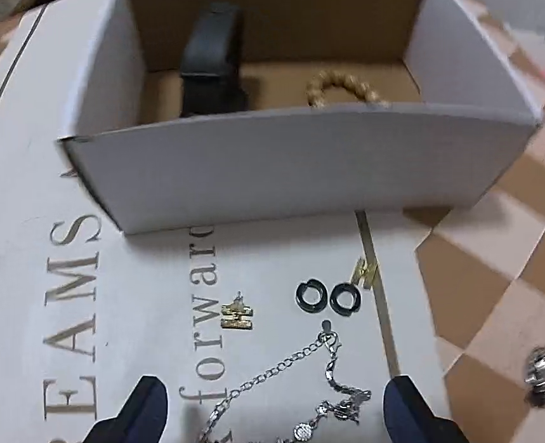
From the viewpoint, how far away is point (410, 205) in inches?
7.19

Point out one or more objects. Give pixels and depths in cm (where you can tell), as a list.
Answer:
- white lettered mat (30, 292): 15.7 cm
- beaded bracelet (344, 92)
- black watch band (210, 63)
- silver chain bracelet (280, 409)
- open white cardboard box (302, 165): 14.3 cm

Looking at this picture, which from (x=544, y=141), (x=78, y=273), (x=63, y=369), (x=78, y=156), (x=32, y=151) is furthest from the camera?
(x=544, y=141)

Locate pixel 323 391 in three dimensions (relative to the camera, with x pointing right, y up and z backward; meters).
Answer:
(0.021, -0.067, -0.143)

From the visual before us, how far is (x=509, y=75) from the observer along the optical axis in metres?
0.140

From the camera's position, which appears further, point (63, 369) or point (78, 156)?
point (63, 369)

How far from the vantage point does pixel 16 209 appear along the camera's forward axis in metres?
0.179

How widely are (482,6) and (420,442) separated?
0.402 m

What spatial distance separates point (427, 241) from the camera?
0.581 ft

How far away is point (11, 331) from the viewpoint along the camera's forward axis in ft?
0.484

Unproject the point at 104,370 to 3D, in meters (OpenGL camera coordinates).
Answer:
(-0.071, -0.060, -0.143)

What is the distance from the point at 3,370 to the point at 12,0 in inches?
20.47

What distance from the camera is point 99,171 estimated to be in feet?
0.418

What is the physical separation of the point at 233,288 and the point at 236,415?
0.174ft

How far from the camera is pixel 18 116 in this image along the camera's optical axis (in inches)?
8.43

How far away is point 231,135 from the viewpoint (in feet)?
0.404

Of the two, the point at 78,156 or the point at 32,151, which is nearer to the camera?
the point at 78,156

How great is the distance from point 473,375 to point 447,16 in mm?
184
